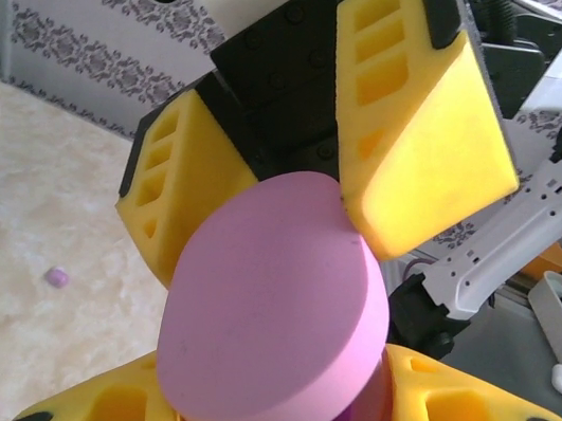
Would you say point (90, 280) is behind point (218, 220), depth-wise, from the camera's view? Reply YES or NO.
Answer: YES
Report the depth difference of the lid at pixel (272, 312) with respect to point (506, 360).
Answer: -62.2 centimeters
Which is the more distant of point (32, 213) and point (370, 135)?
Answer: point (32, 213)
